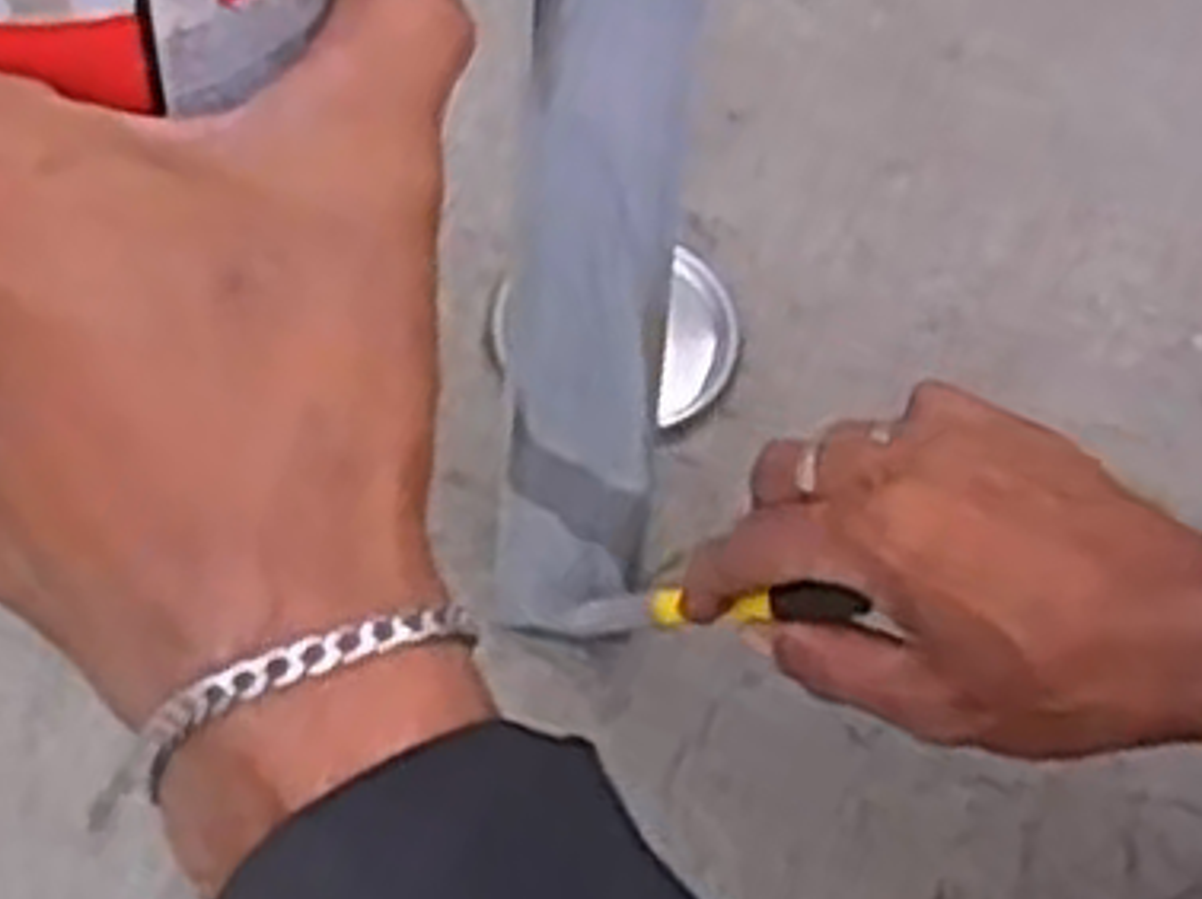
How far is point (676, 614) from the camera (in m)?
0.623
